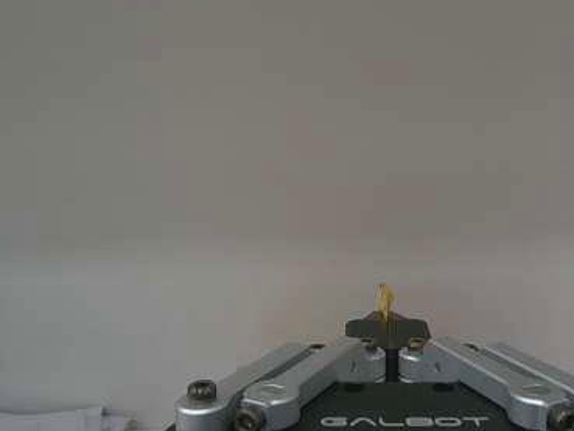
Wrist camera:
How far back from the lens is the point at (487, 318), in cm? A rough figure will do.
47 cm
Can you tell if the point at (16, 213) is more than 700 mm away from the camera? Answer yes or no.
no
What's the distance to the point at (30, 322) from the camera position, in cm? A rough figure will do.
53 cm
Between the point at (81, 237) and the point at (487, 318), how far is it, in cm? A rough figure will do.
33 cm
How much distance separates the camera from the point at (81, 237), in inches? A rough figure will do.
20 in
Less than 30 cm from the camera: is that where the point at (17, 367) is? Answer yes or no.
no
